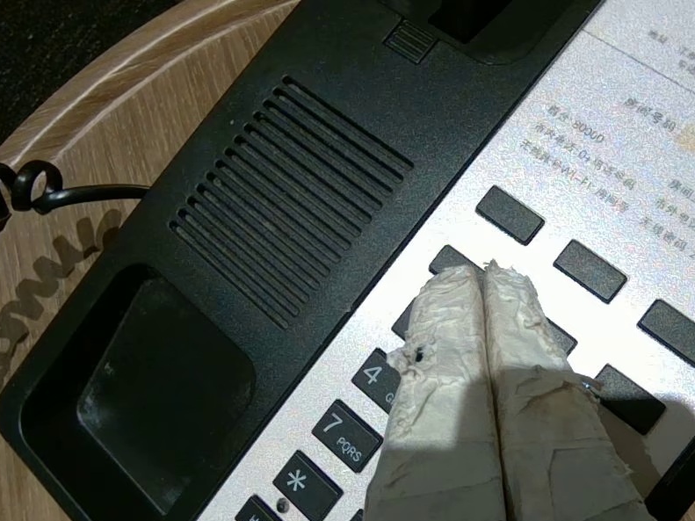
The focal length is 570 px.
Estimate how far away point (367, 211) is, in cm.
14.0
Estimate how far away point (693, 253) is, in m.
0.122
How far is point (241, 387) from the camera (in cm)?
14.9
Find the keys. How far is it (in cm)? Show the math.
Pixel: (507, 213)
Endpoints: (483, 197), (536, 234)
Size in pixels = sqrt((536 - 483)**2 + (234 - 197)**2) = 65 px
True size ~ 1.5 cm
Depth = focal length * true size / size in pixels = 570 * 1.5 / 65 = 13.2 cm
